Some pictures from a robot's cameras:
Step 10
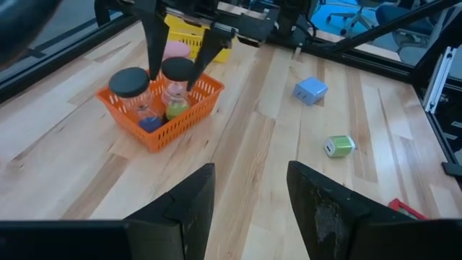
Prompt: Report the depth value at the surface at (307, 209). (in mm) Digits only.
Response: 85

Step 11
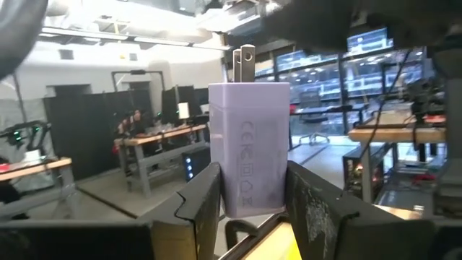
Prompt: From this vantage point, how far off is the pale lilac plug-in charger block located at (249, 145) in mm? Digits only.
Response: 91

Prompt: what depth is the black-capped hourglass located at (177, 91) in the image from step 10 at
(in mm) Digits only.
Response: 330

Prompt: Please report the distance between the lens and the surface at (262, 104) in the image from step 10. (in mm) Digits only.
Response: 445

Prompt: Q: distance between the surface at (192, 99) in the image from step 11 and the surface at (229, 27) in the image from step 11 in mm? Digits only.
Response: 1926

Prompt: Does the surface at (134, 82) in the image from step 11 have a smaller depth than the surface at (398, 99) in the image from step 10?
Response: nope

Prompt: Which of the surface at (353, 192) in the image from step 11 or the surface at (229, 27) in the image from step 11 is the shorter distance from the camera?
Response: surface at (353, 192) in the image from step 11

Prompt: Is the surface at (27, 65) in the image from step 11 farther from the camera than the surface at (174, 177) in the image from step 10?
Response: yep

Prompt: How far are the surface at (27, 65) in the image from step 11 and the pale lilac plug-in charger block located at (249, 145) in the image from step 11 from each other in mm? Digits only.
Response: 4959

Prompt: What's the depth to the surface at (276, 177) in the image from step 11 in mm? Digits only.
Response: 95

